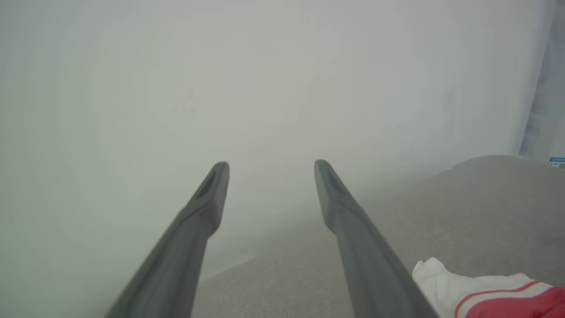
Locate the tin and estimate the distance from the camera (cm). No tin in this image.
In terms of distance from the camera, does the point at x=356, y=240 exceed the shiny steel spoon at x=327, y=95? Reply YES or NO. Not found.
Estimate the camera's range to the pale wall at x=176, y=88. (in cm) Just the number. 41.9
